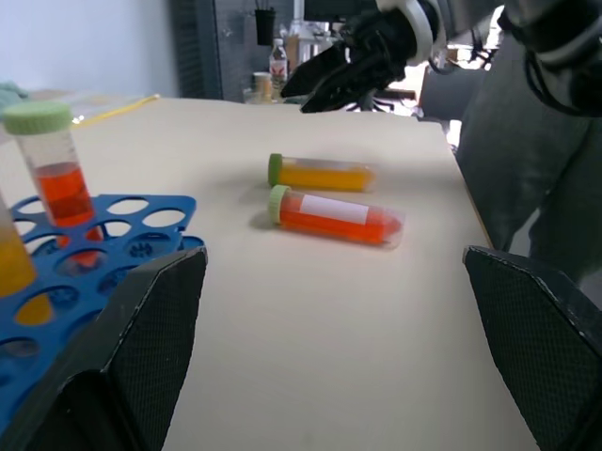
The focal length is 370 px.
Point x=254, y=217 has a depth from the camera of 34 cm.
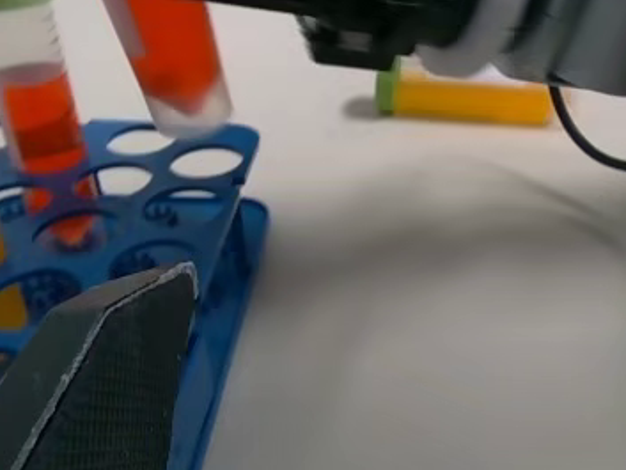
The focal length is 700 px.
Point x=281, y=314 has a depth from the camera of 26 cm.
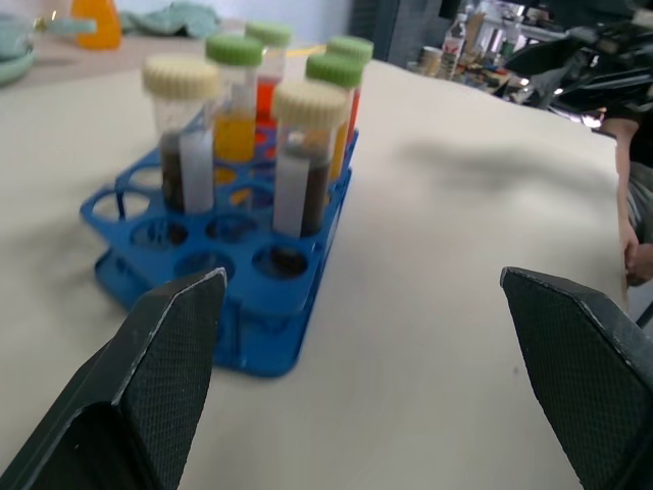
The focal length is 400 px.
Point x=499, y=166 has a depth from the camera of 45 cm.
